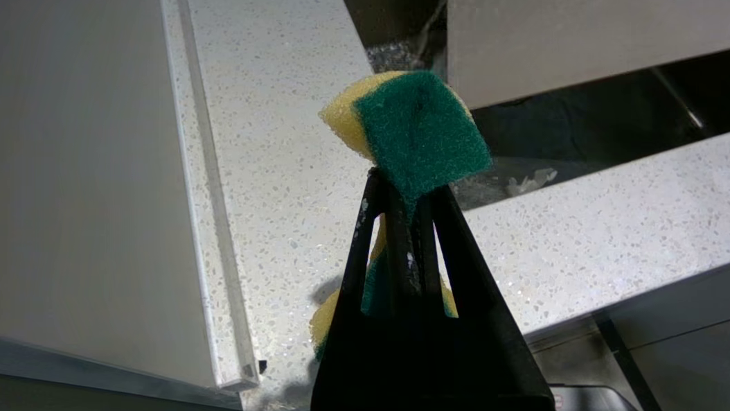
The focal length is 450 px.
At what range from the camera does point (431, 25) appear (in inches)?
28.22

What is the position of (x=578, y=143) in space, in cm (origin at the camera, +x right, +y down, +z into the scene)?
(31.3, -9.1, 65.4)

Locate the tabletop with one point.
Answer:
[267, 150]

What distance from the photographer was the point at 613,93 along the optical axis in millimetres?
695

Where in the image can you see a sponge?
(417, 129)

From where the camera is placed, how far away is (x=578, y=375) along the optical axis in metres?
1.077

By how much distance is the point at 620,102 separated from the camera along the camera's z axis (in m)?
0.687

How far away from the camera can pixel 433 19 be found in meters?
0.711

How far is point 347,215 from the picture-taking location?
336 mm

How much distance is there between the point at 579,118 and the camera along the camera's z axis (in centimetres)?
67.6

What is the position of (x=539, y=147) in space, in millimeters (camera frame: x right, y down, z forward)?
(256, -84, 654)

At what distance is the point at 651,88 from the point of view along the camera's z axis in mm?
695
